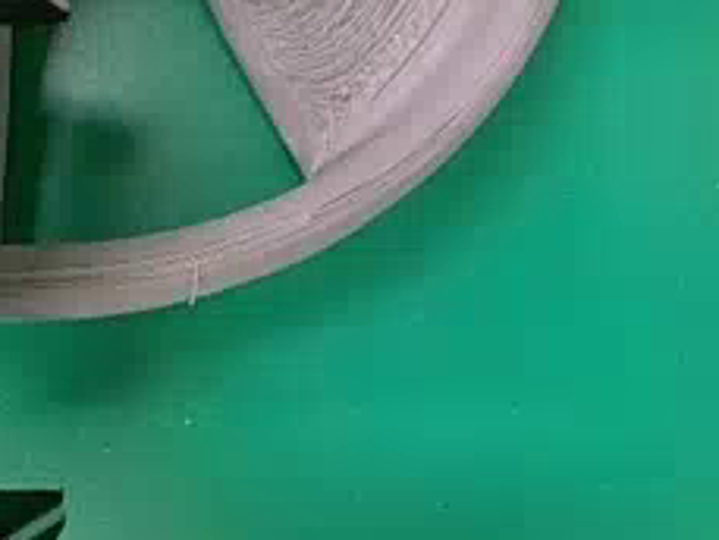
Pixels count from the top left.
the point at (576, 478) depth ... 26.1 centimetres.
the point at (453, 409) z-depth ... 25.6 centimetres.
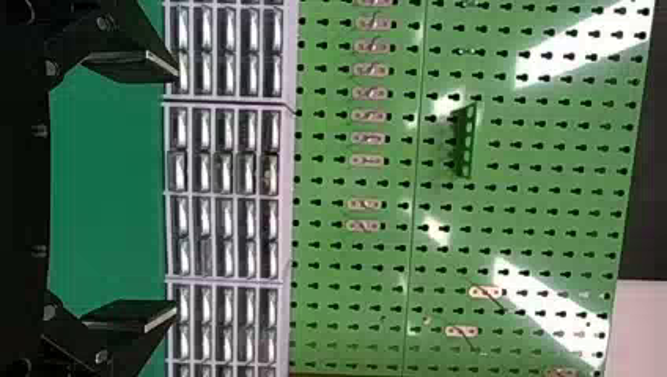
the point at (417, 90) depth ... 75.2 centimetres.
the point at (442, 289) z-depth ... 80.8 centimetres.
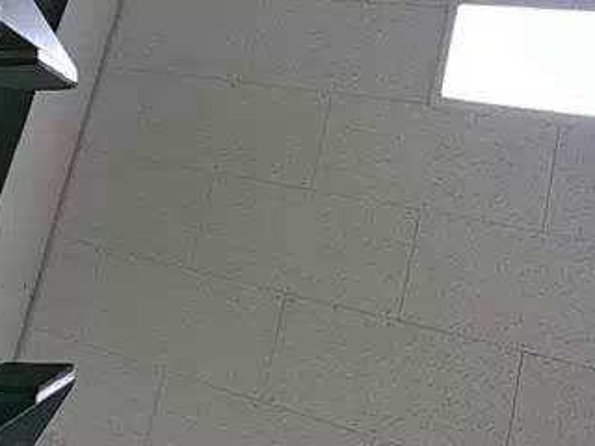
the point at (142, 348) depth ... 113.5 centimetres.
the point at (491, 248) z-depth ... 105.8 centimetres.
